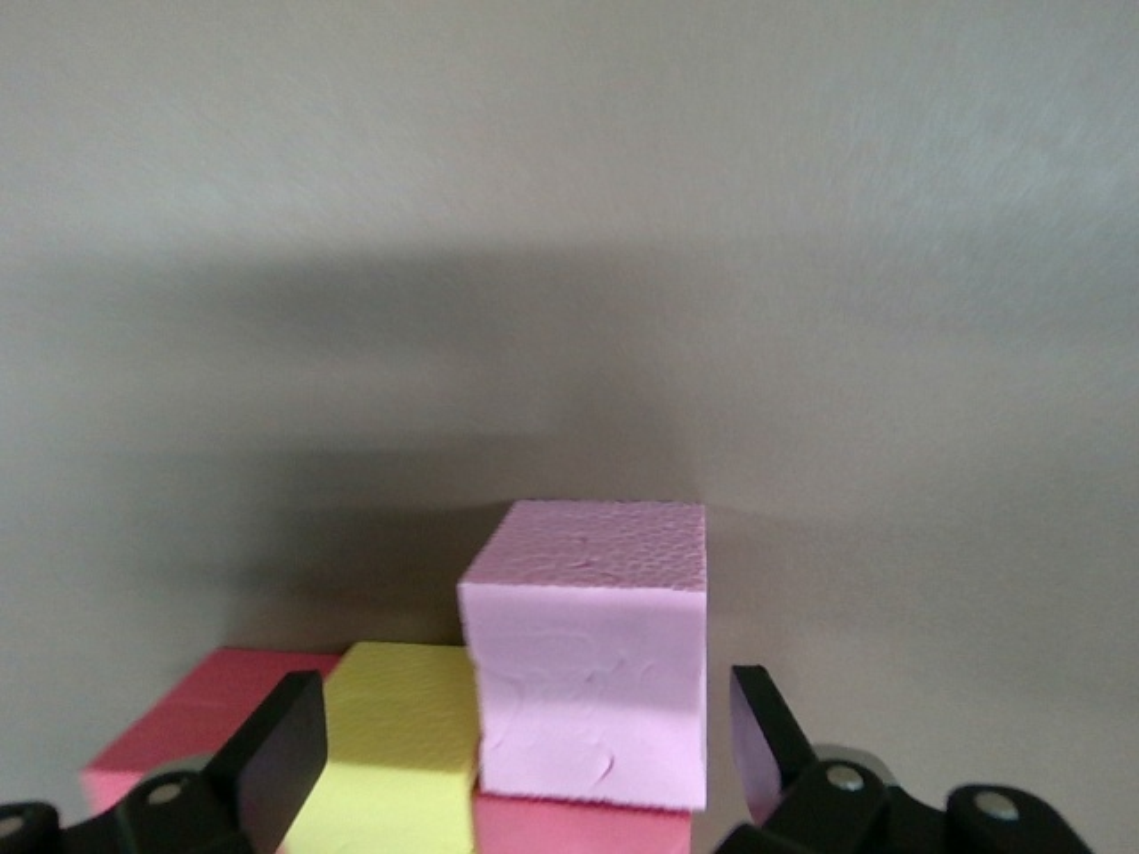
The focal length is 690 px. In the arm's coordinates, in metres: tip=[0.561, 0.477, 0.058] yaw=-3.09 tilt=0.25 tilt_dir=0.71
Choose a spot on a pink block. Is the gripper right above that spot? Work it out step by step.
Pink block: at (588, 650)
Going straight down, the gripper lands at: (528, 680)
Offset right in the image ~ 0.015 m
Offset up in the image ~ 0.011 m
Image right, in the arm's axes = (cos(yaw), sin(yaw)) = (cos(-3.09), sin(-3.09)) = (-0.999, -0.052)
Image up, in the arm's axes = (-sin(yaw), cos(yaw)) = (0.052, -0.999)
Move = offset right * image right + offset up * image up = 0.015 * (-0.999, -0.052) + 0.011 * (0.052, -0.999) = (-0.014, -0.012) m
New position = tip + move = (0.561, 0.477) + (-0.014, -0.012) = (0.547, 0.465) m
Length of the move = sqrt((-0.014)**2 + (-0.012)**2) = 0.018 m
Lined up (within 0.02 m)? 0.018 < 0.02, so yes
